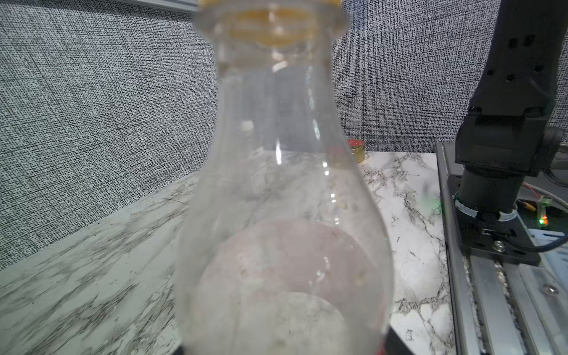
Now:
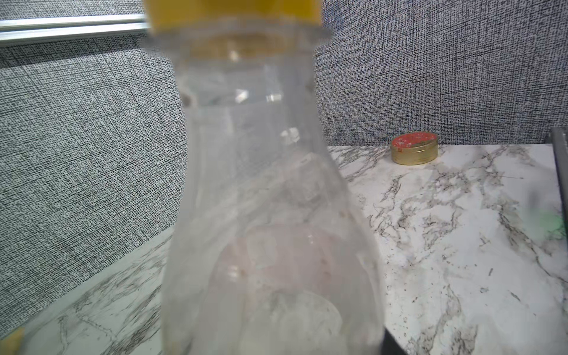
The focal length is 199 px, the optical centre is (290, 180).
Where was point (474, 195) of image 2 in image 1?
[388, 187]
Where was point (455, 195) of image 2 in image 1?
[376, 187]
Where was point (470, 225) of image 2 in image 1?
[386, 208]
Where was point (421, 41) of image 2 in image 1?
[353, 64]
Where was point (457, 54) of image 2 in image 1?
[378, 79]
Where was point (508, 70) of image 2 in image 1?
[410, 97]
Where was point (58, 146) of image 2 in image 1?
out of view
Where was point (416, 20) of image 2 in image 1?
[349, 46]
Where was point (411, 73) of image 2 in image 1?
[345, 90]
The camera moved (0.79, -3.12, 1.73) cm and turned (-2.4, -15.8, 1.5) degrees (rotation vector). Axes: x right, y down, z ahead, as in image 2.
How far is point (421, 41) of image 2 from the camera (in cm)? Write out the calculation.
In image 1: (353, 64)
Lens distortion: small, but non-square pixels can throw off triangulation
Depth by eye ≈ 47.1 cm
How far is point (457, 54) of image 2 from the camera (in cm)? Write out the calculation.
In image 1: (378, 79)
Lens distortion: small, but non-square pixels can throw off triangulation
Depth by eye ≈ 44.1 cm
